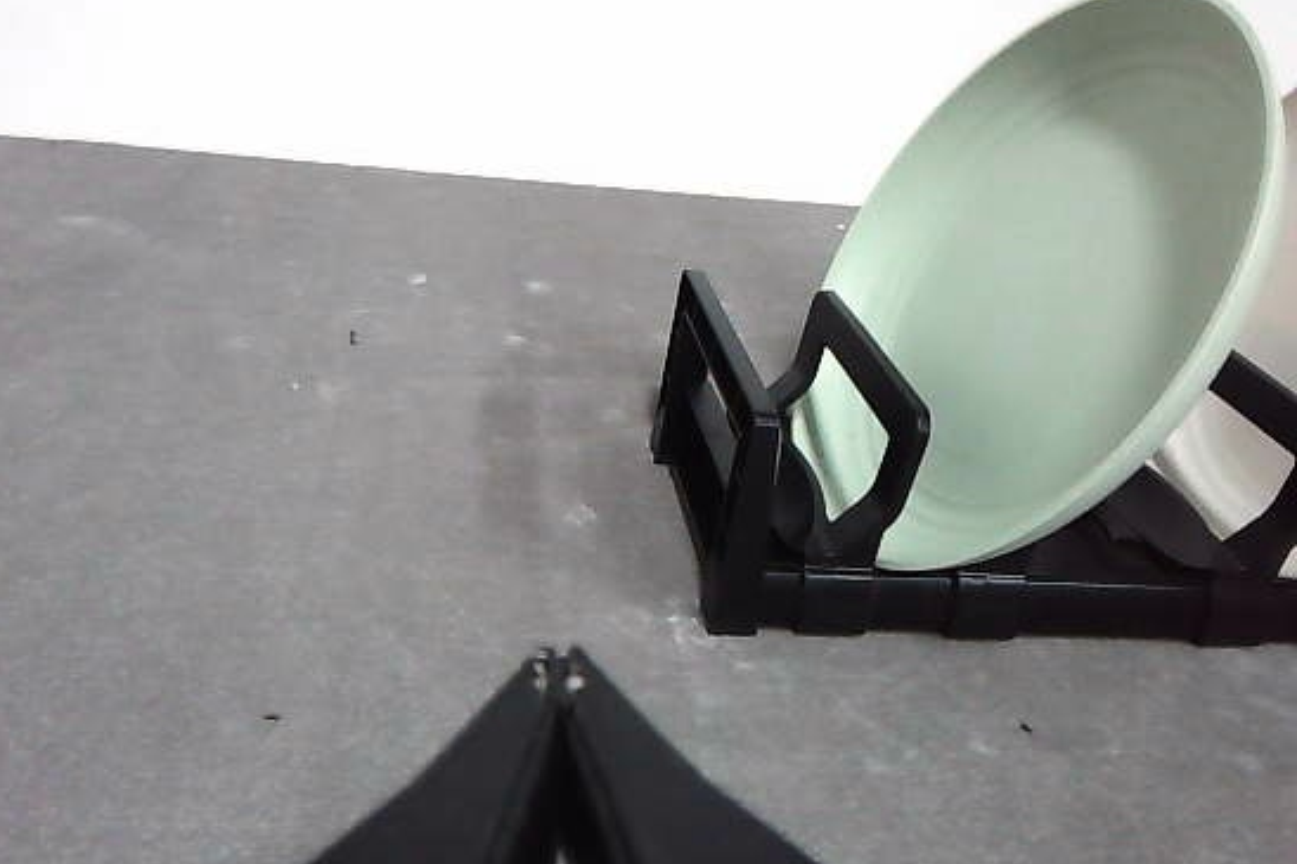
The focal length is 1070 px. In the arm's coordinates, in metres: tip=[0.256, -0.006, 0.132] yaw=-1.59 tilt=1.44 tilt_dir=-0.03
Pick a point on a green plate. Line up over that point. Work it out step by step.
Green plate: at (1052, 278)
Going straight down, the gripper lands: below the picture
Offset right in the picture: about 0.165 m
Offset up in the picture: about 0.241 m
Picture right, in the arm's axes = (cos(yaw), sin(yaw)) = (cos(-1.59), sin(-1.59)) = (-0.019, -1.000)
Picture up, in the arm's axes = (-sin(yaw), cos(yaw)) = (1.000, -0.019)
Move = offset right * picture right + offset up * picture up = 0.165 * (-0.019, -1.000) + 0.241 * (1.000, -0.019) = (0.238, -0.170) m
New position = tip + move = (0.256, -0.006) + (0.238, -0.170) = (0.494, -0.176) m
Length of the move = sqrt(0.238^2 + (-0.170)^2) = 0.292 m
Lined up before moving (within 0.02 m)? 0.292 >= 0.02, so no
